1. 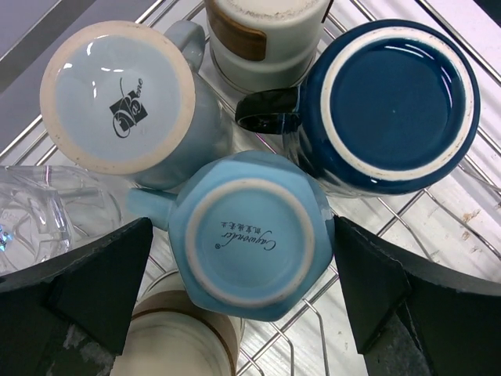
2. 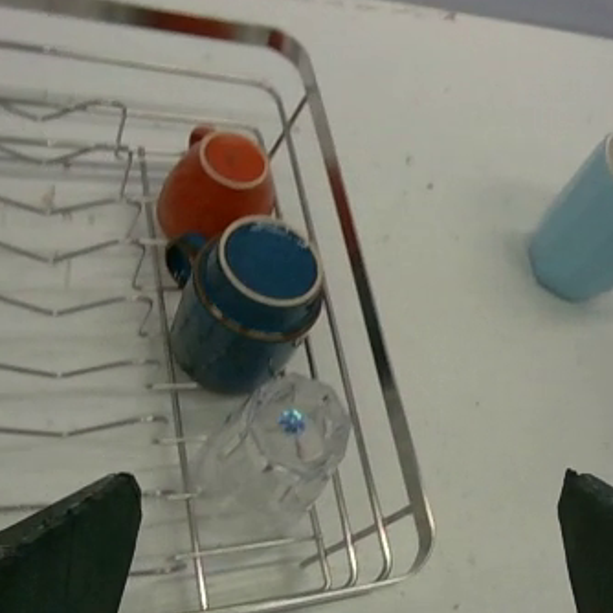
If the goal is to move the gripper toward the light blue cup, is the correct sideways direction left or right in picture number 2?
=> Right
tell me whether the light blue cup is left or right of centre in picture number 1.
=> Left
